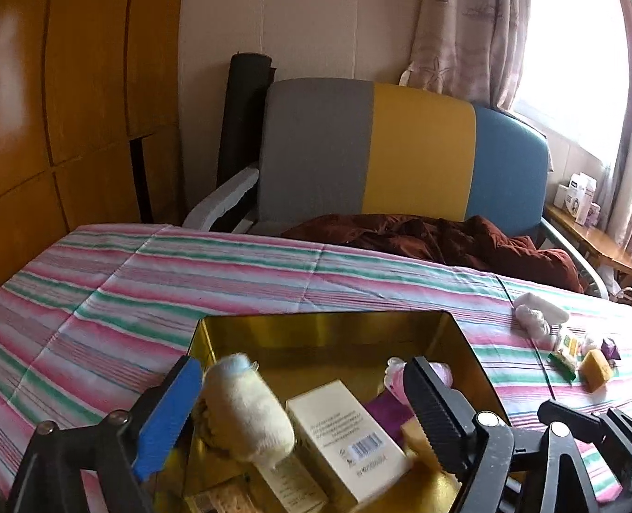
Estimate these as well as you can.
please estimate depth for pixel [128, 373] 9.7 inches.
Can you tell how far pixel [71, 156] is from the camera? 22.9 inches.
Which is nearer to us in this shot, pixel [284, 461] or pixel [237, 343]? Pixel [284, 461].
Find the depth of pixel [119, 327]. 11.9 inches.
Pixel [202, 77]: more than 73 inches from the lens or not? No.
